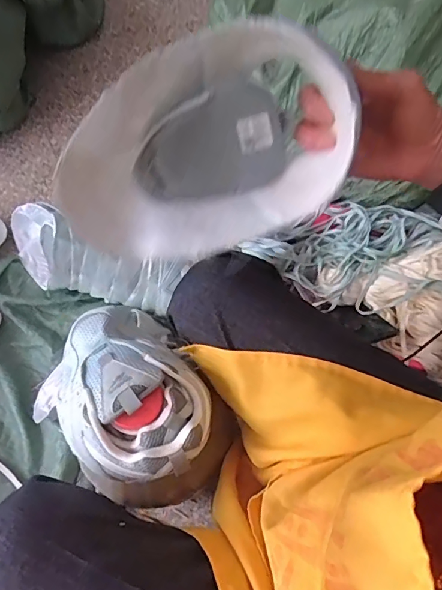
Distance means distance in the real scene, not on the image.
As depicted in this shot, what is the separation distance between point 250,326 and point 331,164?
6.45 inches

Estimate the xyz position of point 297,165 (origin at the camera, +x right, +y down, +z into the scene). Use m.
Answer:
(0.067, -0.112, 0.378)

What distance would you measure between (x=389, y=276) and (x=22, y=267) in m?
0.733

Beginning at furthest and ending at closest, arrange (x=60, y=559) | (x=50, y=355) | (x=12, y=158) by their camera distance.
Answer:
(x=12, y=158)
(x=50, y=355)
(x=60, y=559)

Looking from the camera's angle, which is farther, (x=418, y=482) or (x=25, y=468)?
(x=25, y=468)

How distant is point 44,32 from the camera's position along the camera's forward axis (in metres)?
1.132

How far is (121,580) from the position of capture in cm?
32.3

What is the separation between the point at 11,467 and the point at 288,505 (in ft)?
1.932

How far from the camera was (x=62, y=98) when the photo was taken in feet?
3.773

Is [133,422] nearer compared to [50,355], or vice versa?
[133,422]

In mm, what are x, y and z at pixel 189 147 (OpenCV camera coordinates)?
(-27, -124, 365)

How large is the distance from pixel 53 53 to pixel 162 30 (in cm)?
30.1

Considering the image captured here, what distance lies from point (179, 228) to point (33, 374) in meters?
0.597

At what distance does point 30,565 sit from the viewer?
318 mm

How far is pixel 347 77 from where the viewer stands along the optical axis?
0.306 metres

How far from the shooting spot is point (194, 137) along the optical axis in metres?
0.361

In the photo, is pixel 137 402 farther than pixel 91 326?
No

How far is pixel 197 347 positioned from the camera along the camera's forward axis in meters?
0.458

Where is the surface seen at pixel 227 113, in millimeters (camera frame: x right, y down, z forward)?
(5, -146, 352)

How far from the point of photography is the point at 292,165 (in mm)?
381

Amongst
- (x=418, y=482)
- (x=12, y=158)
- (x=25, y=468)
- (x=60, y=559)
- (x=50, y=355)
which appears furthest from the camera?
(x=12, y=158)

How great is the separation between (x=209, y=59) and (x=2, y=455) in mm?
757

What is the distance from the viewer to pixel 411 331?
2.496 ft
